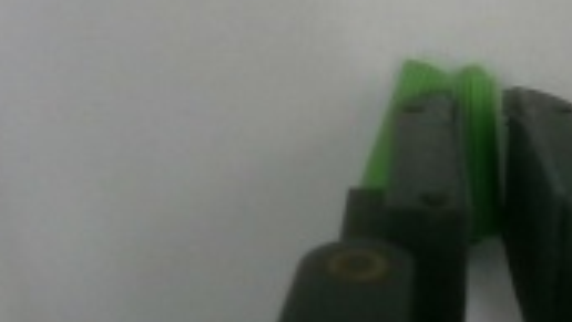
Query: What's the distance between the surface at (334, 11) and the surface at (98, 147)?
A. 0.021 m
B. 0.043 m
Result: B. 0.043 m
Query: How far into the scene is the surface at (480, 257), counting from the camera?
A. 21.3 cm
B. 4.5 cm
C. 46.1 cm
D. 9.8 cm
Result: D. 9.8 cm
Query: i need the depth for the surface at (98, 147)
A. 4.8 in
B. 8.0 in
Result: A. 4.8 in
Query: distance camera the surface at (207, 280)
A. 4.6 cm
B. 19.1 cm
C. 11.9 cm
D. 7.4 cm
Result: C. 11.9 cm
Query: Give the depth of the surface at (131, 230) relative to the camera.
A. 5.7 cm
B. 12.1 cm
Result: B. 12.1 cm
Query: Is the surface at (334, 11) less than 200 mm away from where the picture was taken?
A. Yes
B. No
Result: A. Yes
